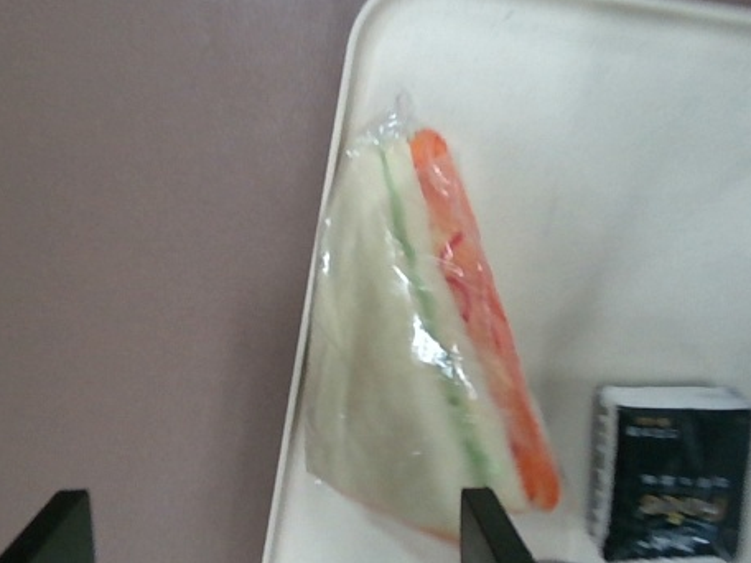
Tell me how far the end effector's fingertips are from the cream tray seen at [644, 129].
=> 19.4 centimeters away.
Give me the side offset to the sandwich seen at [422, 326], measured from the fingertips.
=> Estimate: 4.7 centimeters right.
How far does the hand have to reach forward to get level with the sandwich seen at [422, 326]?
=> 8.7 centimeters from the fingertips.
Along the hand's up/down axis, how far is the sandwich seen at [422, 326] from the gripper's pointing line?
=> 2.4 centimeters up in the wrist view.
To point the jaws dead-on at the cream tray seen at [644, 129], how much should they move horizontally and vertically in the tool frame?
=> You'd move 13.3 centimeters right and 9.8 centimeters up.
